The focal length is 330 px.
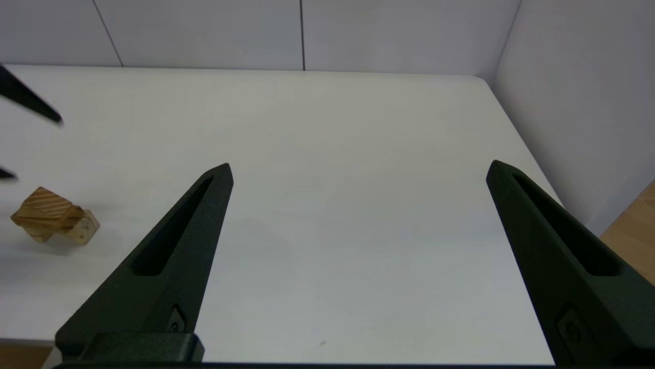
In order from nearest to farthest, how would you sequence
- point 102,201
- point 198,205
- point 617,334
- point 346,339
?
point 617,334
point 198,205
point 346,339
point 102,201

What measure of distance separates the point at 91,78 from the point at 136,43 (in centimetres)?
12.5

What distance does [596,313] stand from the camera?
0.07 m

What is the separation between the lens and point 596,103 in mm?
400

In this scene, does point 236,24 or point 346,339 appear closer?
point 346,339

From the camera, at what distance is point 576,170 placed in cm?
43.1

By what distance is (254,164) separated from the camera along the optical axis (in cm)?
47.8

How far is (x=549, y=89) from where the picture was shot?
0.49 m

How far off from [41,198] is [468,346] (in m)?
0.46

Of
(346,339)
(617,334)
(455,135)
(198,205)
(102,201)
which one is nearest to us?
(617,334)

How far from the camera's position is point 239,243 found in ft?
1.23

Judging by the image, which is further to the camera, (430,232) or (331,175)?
(331,175)

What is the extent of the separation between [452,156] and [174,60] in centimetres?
60.9

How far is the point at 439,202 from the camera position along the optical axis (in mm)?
421

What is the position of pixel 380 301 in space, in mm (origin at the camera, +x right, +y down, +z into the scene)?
(52, 111, 322)

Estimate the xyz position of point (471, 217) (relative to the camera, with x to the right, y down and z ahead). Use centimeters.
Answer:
(17.4, 3.7, 40.2)

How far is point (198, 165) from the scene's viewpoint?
0.48 m

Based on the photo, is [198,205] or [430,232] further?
[430,232]

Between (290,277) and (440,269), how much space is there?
0.16 metres

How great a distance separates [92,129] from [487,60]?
746mm

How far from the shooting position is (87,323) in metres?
0.07

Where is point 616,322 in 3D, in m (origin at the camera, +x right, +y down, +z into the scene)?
(0.058, 0.027, 0.066)

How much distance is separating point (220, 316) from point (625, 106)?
0.48 metres
